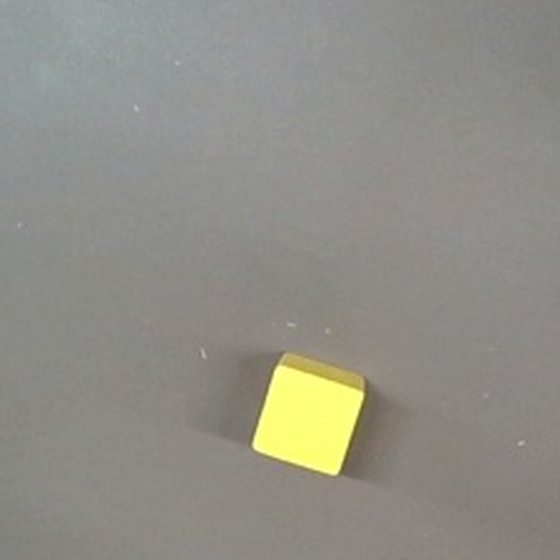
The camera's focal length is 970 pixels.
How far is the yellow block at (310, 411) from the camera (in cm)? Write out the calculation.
Physical size ≈ 5.7 cm
Edge pixels: (293, 463), (326, 364)
Size in pixels = √((326 − 293)² + (463 − 364)²) = 104 px
Distance from the camera = focal length × physical size / size in pixels = 970 × 5.7 / 104 = 53.2 cm
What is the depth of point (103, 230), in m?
0.56
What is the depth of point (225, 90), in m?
0.54
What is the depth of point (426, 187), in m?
0.55
